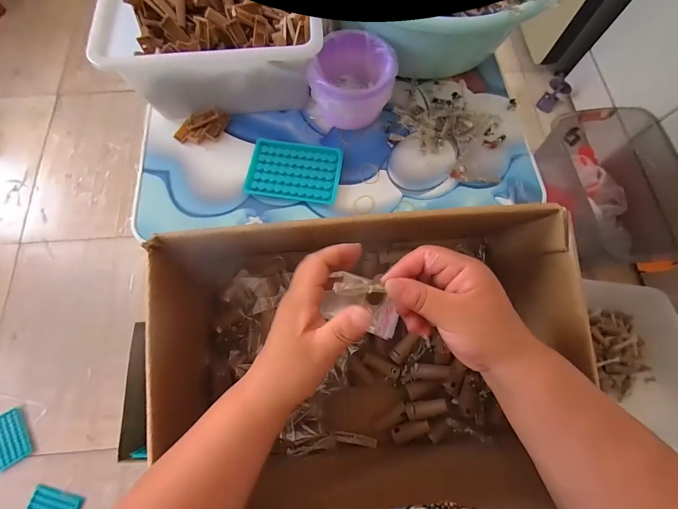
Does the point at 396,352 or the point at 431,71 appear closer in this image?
the point at 396,352

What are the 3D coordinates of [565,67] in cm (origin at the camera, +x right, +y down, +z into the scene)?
(88.9, -73.3, 117.0)

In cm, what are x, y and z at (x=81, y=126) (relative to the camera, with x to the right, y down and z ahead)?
(-97.1, -48.2, 112.5)

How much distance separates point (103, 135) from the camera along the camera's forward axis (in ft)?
3.672

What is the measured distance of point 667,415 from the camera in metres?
0.757

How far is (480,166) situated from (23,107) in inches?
66.72

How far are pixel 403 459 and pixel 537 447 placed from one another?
183 mm

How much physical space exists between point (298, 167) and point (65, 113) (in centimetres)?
125.8

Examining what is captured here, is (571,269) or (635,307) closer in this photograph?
(571,269)

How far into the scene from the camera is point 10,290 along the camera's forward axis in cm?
93.7

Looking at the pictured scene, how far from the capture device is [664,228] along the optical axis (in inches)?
33.50

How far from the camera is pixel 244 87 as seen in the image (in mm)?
434

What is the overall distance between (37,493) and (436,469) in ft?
3.398

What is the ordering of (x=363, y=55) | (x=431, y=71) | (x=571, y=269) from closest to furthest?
(x=571, y=269) < (x=363, y=55) < (x=431, y=71)

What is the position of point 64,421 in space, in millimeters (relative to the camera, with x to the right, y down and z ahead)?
(-730, 443, 793)

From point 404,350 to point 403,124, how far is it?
332 mm

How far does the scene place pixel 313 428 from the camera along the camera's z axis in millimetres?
372

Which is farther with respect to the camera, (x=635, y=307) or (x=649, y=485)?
(x=635, y=307)

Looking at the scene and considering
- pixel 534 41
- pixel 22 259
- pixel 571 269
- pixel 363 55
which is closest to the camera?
pixel 571 269

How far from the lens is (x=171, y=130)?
18.62 inches

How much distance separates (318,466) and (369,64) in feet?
1.780

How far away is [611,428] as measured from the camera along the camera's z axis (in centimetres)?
20.6

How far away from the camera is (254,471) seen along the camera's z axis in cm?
23.5
